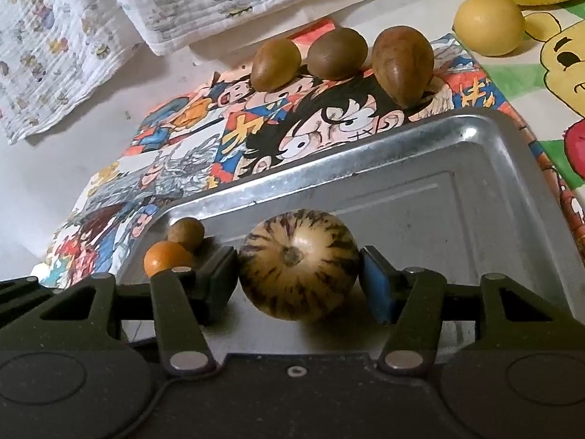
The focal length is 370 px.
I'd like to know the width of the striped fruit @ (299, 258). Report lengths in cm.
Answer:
approximately 4.2 cm
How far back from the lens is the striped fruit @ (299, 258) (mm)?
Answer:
approximately 126 mm
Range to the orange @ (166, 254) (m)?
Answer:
approximately 0.231 m
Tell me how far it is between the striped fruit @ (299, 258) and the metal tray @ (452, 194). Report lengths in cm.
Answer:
approximately 10.5 cm
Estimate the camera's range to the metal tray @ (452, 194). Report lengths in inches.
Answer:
approximately 7.4 in
